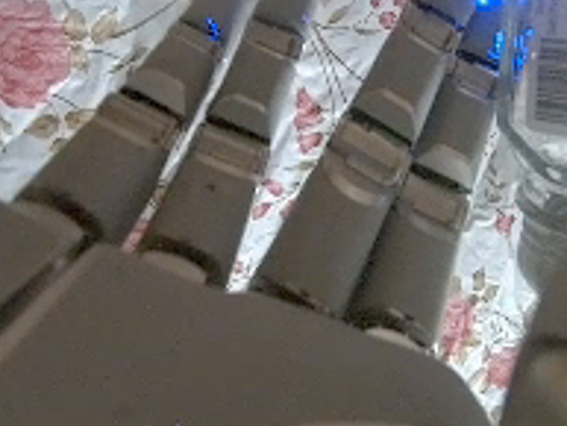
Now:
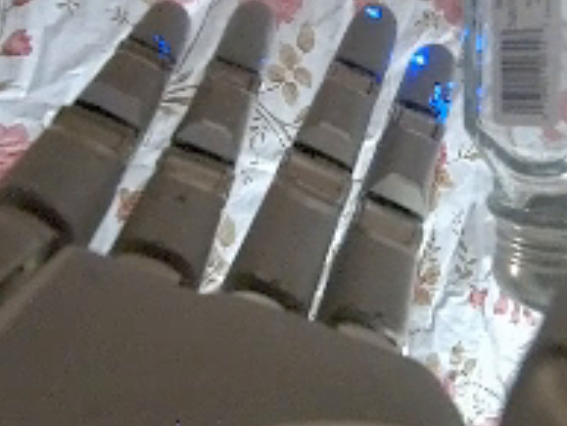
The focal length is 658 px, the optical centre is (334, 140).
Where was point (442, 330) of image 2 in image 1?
[465, 254]
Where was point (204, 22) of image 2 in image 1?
out of view
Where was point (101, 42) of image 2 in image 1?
out of view
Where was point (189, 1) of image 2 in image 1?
out of view
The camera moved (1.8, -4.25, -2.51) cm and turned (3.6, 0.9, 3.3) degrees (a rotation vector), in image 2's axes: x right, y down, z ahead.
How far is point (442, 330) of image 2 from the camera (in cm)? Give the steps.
Same point in image 1: (465, 254)
Lens distortion: small, but non-square pixels can throw off triangulation
Depth by eye ≈ 68.5 cm
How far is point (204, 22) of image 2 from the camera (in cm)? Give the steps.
Same point in image 1: out of view, so can't triangulate
Depth by eye ≈ 57.4 cm
